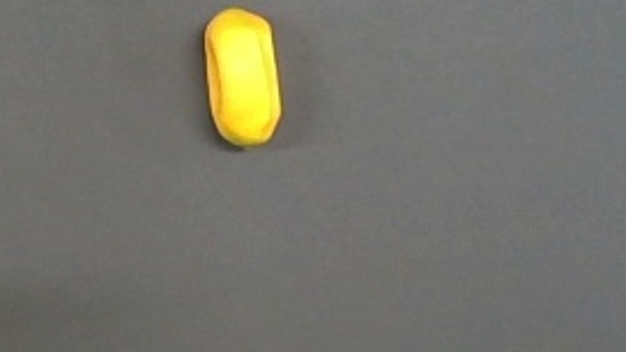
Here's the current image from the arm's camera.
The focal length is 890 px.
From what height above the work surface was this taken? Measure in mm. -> Roughly 569 millimeters.
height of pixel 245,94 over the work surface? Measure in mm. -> Roughly 46 millimeters.
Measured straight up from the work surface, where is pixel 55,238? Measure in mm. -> Roughly 0 millimeters.
